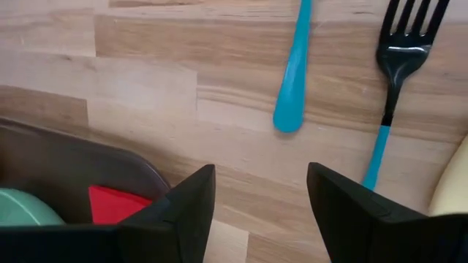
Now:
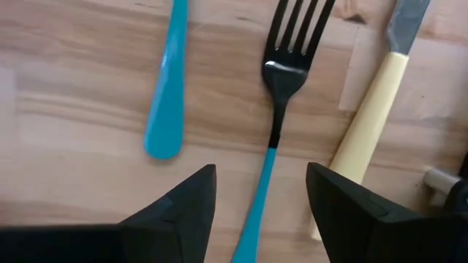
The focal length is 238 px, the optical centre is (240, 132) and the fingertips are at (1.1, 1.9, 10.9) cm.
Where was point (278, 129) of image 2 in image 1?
[391, 109]
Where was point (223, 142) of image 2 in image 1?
[337, 121]
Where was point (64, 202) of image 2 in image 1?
[218, 162]
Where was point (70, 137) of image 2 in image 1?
[226, 116]
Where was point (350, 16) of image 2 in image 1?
out of view
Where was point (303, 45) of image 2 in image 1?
[423, 26]
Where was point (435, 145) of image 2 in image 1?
out of view
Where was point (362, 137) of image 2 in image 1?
out of view
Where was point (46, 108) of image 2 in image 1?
[212, 95]
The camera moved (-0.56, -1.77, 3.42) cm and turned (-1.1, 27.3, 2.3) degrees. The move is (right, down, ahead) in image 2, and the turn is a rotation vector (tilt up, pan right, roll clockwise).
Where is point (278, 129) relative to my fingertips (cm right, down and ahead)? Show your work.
Match in image 1: (391, 109)
Lens distortion: small
Without the rotation = (391, 109) rotated by (1.1, -27.3, -2.3) degrees = (260, 105)
Disparity in y = 105 - 129 = -24 px
Pixels from centre = 105 - 132 = -27 px
Depth = (focal length * move down - pixels from centre * move ahead) / disparity = (238 * (-1.77) - (-27) * 3.42) / (-24) = (-421.26 - (-92.34)) / (-24) = -328.92 / (-24) = 13.7 cm
Right of the camera = (x - centre x) * depth / focal length = (278 - 240) * 13.7 / 238 = 2.2 cm
Down from the camera = (y - centre y) * depth / focal length = (129 - 132) * 13.7 / 238 = -0.2 cm
Offset = (right, down, depth) - fingertips = (2.2, -0.2, 13.7) - (1.1, 1.9, 10.9) = (1.1, -2.1, 2.8) cm
If I closed now, would that point be between the fingertips? no
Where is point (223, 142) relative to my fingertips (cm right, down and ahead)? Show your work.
Match in image 1: (337, 121)
Lens distortion: small
Without the rotation = (337, 121) rotated by (1.1, -27.3, -2.3) degrees = (218, 116)
Disparity in y = 116 - 142 = -26 px
Pixels from centre = 116 - 132 = -16 px
Depth = (focal length * move down - pixels from centre * move ahead) / disparity = (238 * (-1.77) - (-16) * 3.42) / (-26) = (-421.26 - (-54.72)) / (-26) = -366.54 / (-26) = 14.1 cm
Right of the camera = (x - centre x) * depth / focal length = (223 - 240) * 14.1 / 238 = -1.0 cm
Down from the camera = (y - centre y) * depth / focal length = (142 - 132) * 14.1 / 238 = 0.6 cm
Offset = (right, down, depth) - fingertips = (-1.0, 0.6, 14.1) - (1.1, 1.9, 10.9) = (-2.1, -1.3, 3.2) cm
If I closed now, would that point be between the fingertips? no
